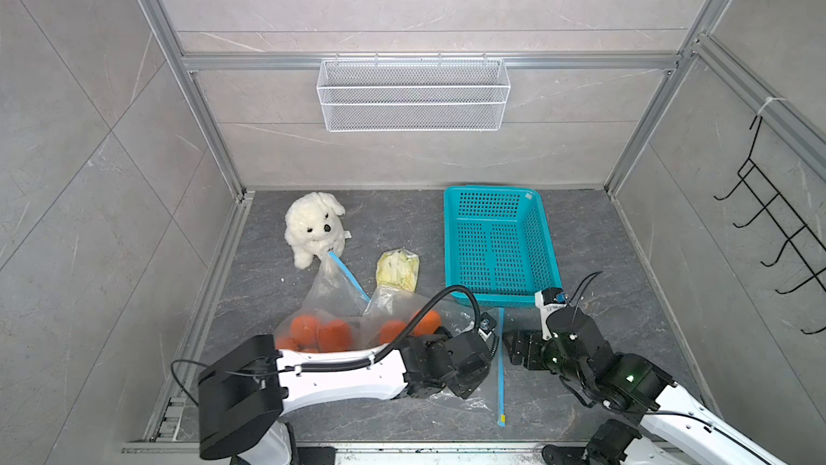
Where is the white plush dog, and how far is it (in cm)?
(314, 227), 91.6 cm
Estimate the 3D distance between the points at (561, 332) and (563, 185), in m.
0.78
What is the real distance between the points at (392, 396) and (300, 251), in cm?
56.5
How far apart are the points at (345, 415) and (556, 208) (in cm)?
82.1
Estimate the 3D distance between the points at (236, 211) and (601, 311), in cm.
108.7
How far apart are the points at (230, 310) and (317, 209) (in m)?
0.34
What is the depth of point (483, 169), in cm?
122.2
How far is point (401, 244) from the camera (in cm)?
109.5
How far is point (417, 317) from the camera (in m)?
0.58
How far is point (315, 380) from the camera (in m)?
0.46
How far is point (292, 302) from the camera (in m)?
0.99
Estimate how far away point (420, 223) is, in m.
1.15
